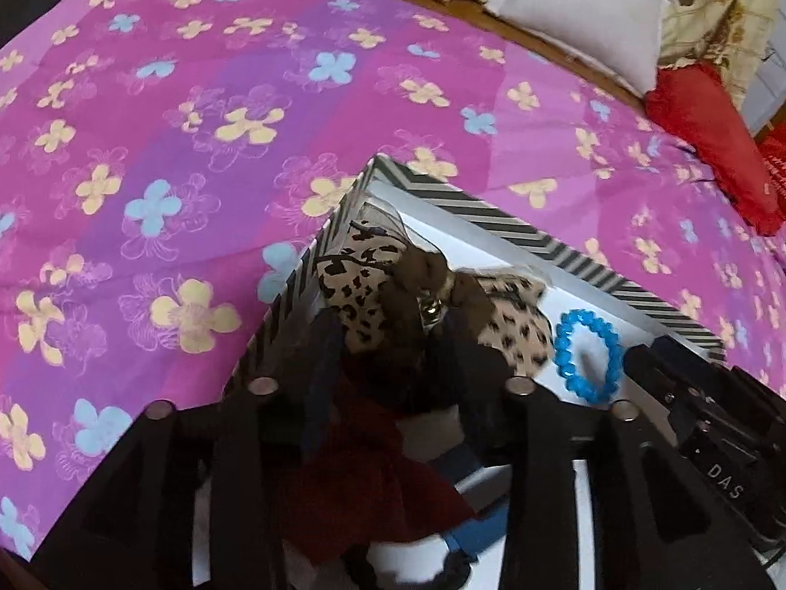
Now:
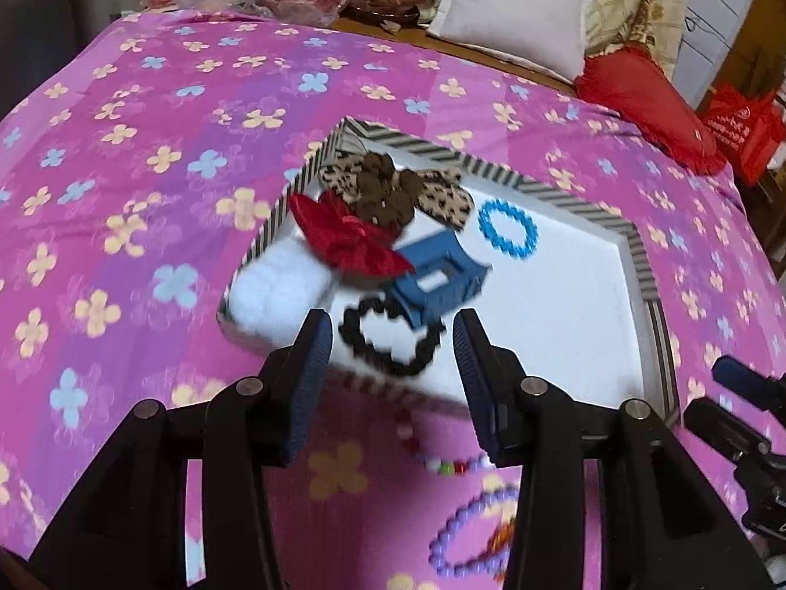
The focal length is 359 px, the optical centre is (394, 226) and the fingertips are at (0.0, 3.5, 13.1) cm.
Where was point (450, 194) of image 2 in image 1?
[524, 329]
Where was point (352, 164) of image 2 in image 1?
[377, 249]
